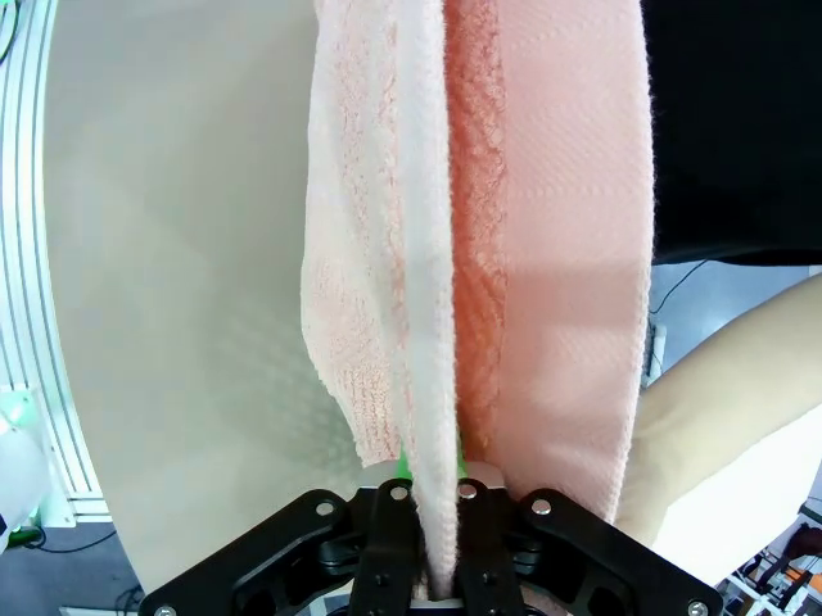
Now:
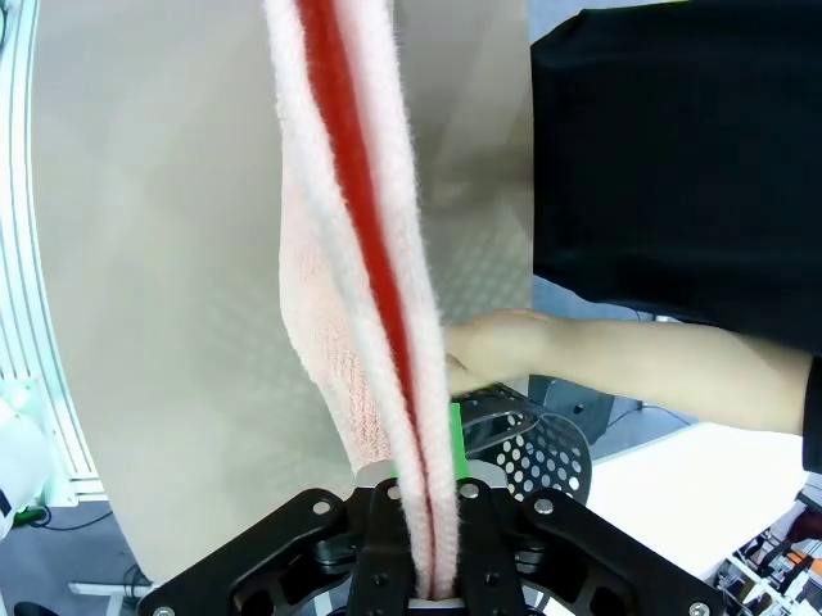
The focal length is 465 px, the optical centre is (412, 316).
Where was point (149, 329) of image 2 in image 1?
[164, 337]
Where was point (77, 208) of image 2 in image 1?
[91, 205]
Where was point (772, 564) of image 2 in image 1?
[771, 581]
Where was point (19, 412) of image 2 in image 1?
[16, 426]
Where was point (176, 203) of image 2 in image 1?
[199, 203]
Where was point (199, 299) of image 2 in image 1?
[220, 306]
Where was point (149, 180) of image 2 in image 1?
[170, 178]
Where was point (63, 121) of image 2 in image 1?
[80, 112]
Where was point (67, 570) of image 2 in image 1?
[58, 594]
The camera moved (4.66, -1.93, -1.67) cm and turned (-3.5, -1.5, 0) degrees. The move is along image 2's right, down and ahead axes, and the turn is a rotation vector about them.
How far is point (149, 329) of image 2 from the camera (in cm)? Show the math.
In image 1: (164, 337)
Lens distortion: too large to triangulate
Estimated depth ≈ 46.6 cm
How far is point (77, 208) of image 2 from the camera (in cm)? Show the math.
In image 1: (91, 205)
Lens distortion: too large to triangulate
Estimated depth ≈ 40.6 cm
